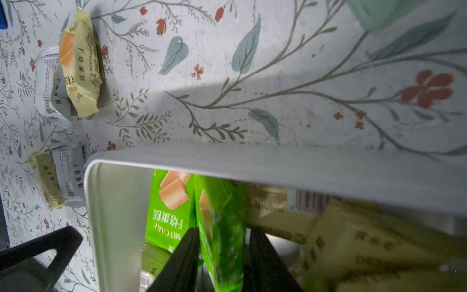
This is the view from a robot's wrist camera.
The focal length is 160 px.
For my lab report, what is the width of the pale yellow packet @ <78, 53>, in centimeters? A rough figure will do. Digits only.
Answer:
3
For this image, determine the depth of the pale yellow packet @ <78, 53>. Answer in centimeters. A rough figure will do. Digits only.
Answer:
15
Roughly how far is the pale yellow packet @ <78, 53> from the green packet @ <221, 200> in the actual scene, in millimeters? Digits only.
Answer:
186
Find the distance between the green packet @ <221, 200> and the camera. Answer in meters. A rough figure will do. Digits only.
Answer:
0.08
